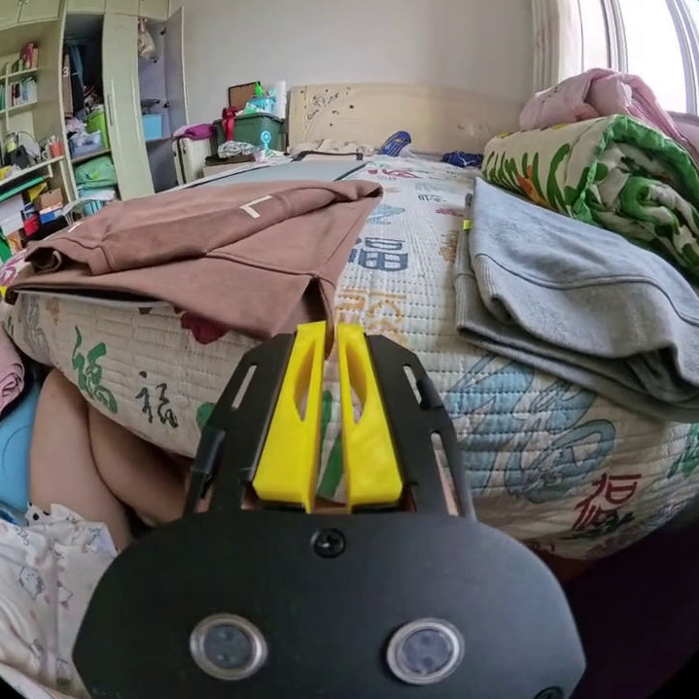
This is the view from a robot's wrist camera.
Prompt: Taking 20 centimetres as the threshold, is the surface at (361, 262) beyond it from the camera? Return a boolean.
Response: true

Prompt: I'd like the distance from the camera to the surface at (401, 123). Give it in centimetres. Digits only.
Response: 226.1

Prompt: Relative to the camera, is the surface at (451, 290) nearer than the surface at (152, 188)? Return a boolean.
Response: true

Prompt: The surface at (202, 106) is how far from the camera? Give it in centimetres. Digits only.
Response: 230.6

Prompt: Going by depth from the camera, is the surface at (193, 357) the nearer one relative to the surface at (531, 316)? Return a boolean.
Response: false

